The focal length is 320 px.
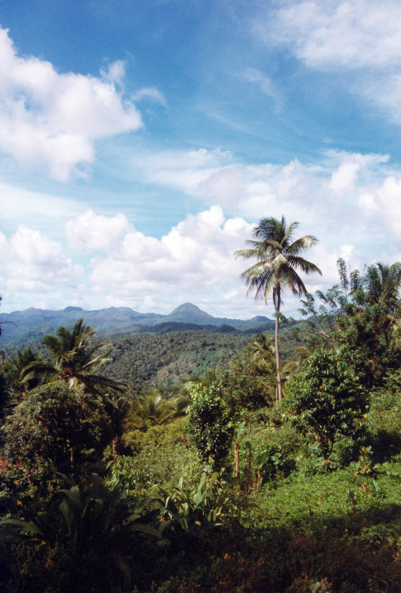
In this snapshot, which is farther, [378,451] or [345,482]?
[378,451]

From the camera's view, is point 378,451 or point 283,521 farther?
point 378,451

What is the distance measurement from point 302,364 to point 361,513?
4187 millimetres

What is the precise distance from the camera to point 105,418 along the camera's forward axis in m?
11.4

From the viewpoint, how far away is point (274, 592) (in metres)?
3.55

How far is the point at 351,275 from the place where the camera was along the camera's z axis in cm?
1689

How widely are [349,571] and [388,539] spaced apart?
0.91 metres

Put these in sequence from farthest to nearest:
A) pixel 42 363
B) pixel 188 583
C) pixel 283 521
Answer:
pixel 42 363, pixel 283 521, pixel 188 583

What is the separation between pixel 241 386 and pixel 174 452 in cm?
725

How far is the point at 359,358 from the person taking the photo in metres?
15.0

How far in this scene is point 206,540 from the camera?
4.53 m

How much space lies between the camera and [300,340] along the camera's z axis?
17234 millimetres

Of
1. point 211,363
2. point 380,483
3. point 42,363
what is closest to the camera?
point 380,483

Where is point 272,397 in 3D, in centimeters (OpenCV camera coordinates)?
(400, 562, 1780)

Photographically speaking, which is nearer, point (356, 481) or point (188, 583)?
point (188, 583)

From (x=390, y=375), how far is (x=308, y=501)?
37.5 ft

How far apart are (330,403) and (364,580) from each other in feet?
14.2

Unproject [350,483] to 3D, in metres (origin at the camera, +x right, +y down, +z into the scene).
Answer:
(3.23, 4.02, 6.86)

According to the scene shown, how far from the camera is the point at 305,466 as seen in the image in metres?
8.05

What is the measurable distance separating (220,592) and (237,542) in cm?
120

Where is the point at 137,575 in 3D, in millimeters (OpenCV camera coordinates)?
(-759, 3364, 3850)

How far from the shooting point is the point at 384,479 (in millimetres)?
6738

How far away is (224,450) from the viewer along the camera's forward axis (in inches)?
299
